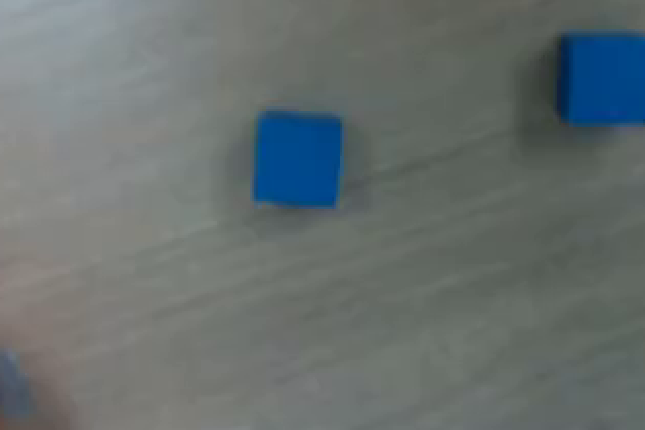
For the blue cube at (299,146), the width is 25 millimeters.
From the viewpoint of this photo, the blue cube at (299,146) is 377 millimeters away.
